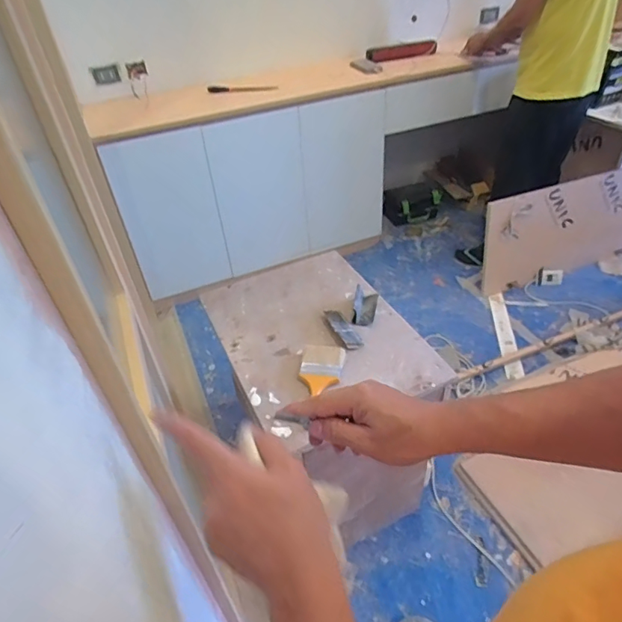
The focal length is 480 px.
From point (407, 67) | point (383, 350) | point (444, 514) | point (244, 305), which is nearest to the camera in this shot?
point (383, 350)

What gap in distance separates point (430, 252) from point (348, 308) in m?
1.37

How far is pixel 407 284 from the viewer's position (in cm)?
225.6

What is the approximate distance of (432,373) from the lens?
3.538 feet

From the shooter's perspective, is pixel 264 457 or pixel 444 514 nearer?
pixel 264 457

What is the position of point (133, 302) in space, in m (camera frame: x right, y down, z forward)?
(-0.351, -0.017, 0.948)

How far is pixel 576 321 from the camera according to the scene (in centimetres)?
204.9

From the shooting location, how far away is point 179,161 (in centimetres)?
195.1

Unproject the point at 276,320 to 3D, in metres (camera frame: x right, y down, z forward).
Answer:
(-0.091, 0.024, 1.252)

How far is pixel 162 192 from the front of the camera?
2.01 m

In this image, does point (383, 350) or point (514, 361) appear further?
point (514, 361)

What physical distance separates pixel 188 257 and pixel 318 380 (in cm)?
131.9

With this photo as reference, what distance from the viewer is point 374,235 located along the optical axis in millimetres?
2511

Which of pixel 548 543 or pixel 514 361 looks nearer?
pixel 548 543

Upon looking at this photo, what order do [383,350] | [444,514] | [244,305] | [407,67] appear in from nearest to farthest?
1. [383,350]
2. [244,305]
3. [444,514]
4. [407,67]

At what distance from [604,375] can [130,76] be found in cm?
209.9

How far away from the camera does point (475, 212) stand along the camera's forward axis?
2764 mm

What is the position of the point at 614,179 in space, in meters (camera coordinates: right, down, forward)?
(1.425, -0.620, 2.255)

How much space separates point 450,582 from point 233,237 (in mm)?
1590

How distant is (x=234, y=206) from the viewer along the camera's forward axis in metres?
2.15

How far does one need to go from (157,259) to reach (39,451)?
6.592 feet

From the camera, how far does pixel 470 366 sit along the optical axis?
1.84 metres

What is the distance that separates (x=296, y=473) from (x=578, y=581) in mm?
206
